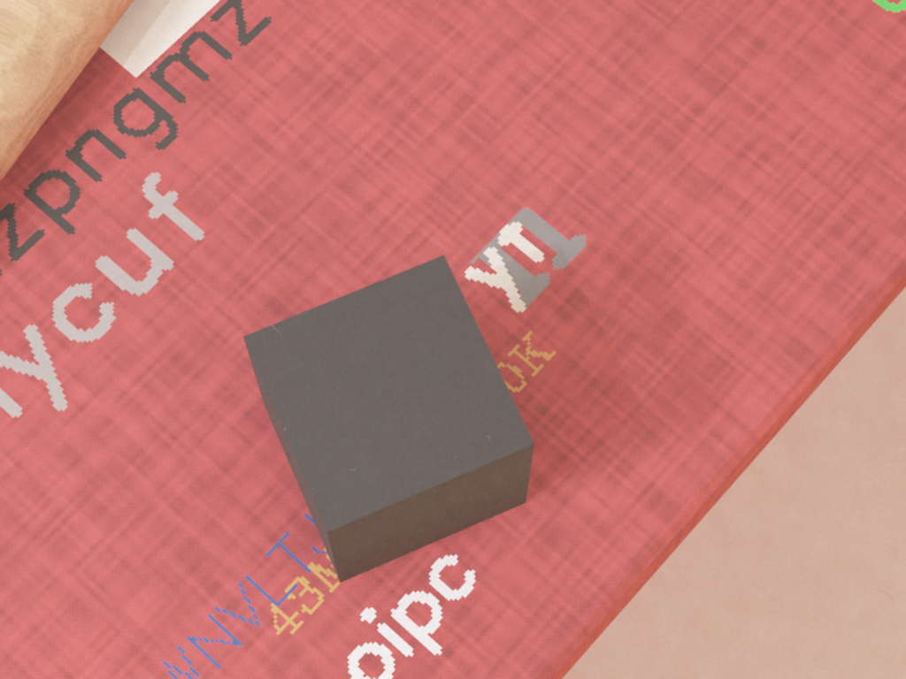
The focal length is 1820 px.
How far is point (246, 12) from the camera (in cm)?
40.9
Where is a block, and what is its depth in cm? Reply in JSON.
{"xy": [393, 416], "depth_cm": 33.3}
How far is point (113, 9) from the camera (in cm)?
39.2
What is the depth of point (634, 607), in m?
1.001
